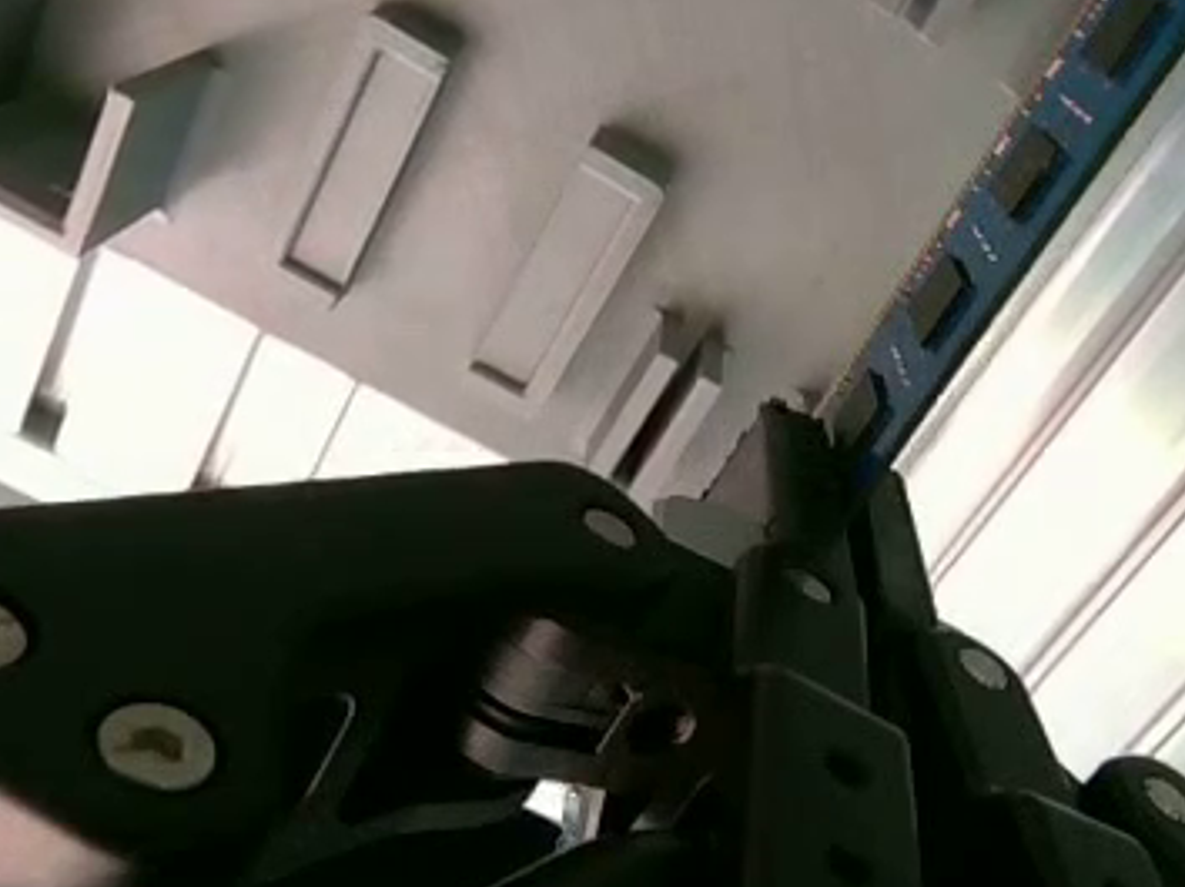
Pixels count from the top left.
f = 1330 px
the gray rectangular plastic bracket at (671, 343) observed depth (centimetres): 27.1
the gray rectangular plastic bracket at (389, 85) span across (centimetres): 1.7
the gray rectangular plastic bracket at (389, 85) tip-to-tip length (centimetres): 5.5
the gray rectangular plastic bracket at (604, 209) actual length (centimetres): 5.4
